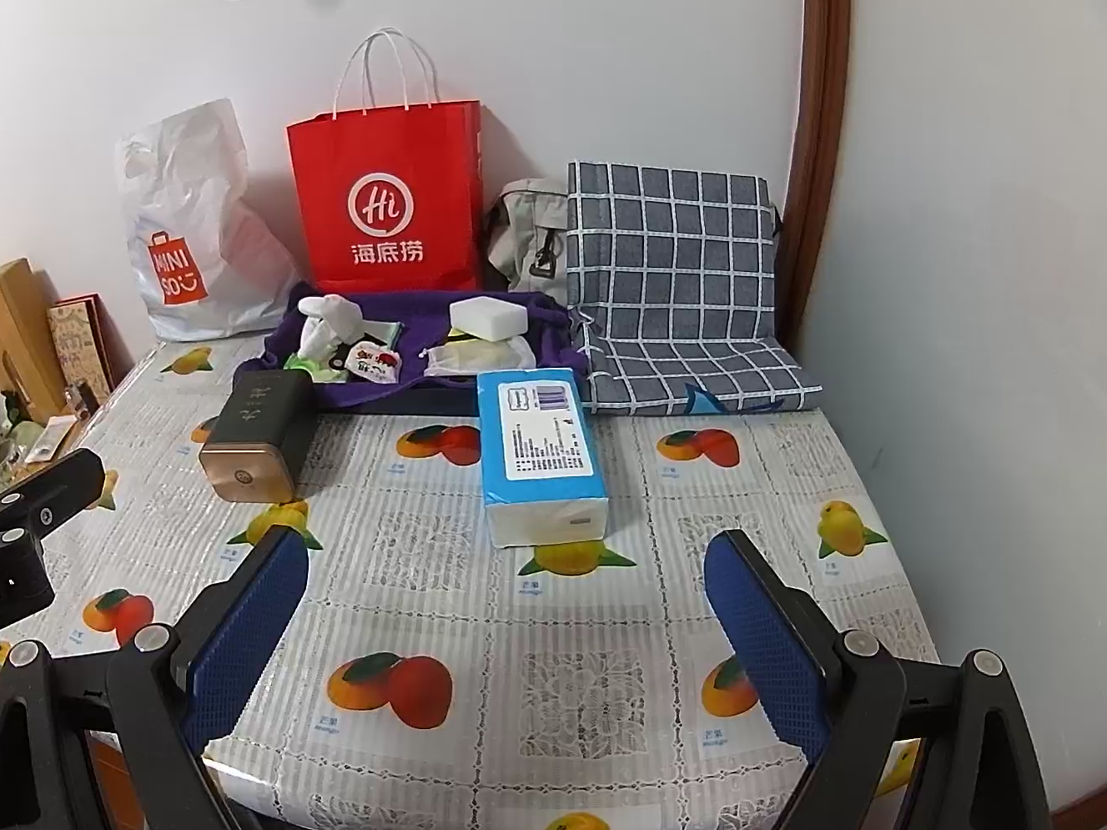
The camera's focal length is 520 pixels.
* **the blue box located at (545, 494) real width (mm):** 87
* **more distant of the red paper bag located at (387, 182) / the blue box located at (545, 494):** red paper bag
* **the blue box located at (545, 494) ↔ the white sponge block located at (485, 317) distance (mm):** 243
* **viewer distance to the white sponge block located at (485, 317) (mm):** 540
